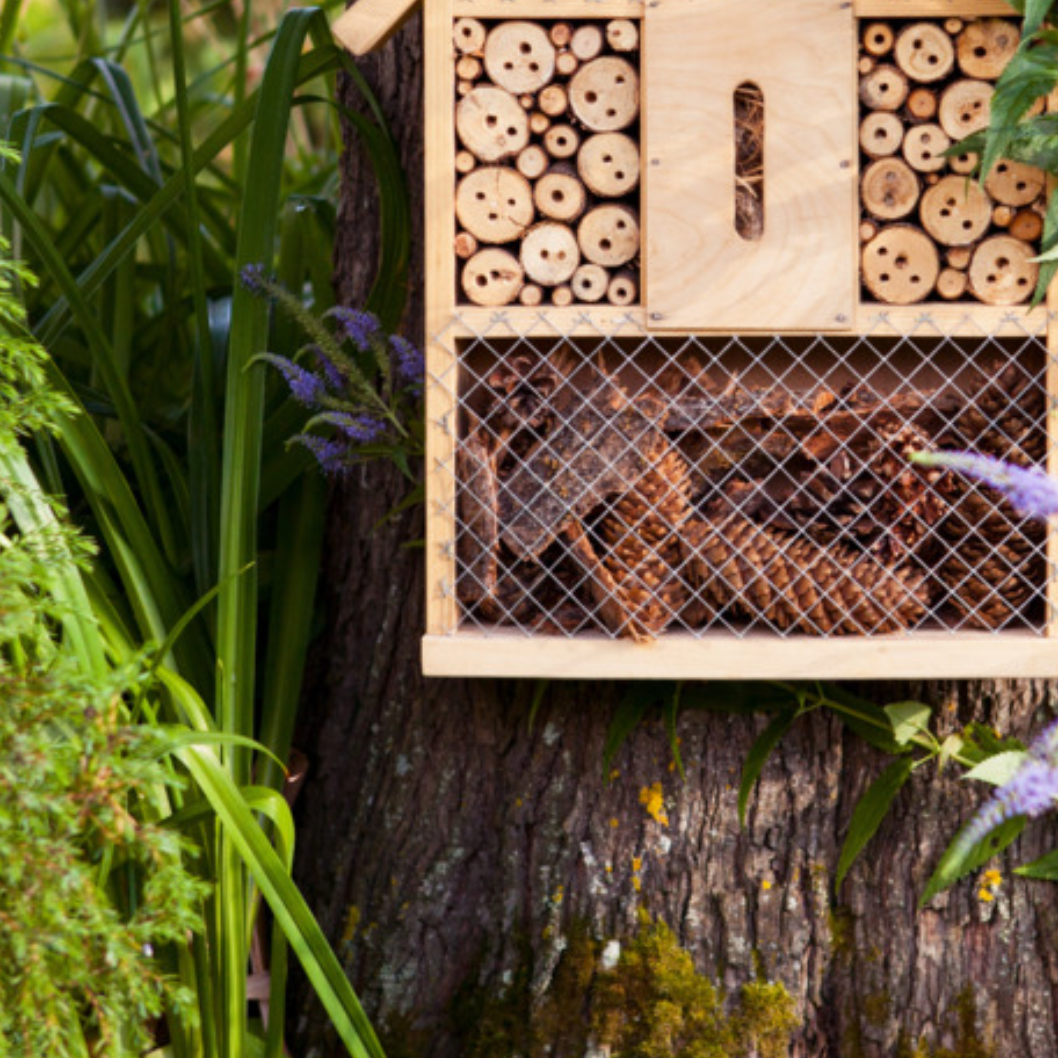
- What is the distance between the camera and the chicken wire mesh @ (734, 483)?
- 39.3 inches
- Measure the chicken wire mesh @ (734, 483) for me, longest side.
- 9.4 inches
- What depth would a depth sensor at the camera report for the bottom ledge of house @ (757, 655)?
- 38.2 inches
